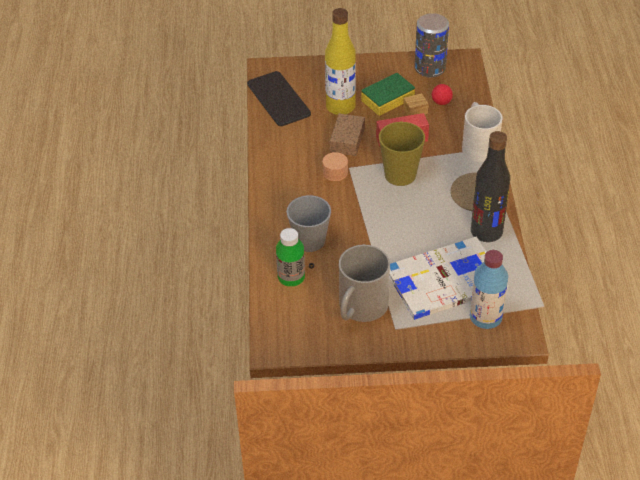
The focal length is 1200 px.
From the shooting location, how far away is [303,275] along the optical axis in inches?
83.61

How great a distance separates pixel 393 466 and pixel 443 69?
3.186ft

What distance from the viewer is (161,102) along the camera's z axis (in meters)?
3.60

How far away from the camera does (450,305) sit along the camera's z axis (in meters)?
2.08

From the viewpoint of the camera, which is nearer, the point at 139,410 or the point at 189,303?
the point at 139,410

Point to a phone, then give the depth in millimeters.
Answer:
(279, 98), 2462 millimeters

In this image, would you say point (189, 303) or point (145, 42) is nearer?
point (189, 303)

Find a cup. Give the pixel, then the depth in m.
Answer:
[310,220], 2.201 m

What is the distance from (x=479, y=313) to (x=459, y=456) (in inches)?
11.08

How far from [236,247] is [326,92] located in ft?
2.84

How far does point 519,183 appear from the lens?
131.37 inches

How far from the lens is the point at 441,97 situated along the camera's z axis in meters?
2.42

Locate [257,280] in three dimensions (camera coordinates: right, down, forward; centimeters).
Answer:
(-11.1, 7.2, 213.6)

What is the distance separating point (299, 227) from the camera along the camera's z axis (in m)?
2.12

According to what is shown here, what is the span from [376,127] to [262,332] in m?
0.53

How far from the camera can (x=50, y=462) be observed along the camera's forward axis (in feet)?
9.00

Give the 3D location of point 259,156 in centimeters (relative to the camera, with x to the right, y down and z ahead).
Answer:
(-11.9, -16.4, 235.6)

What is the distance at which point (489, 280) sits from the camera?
1967mm
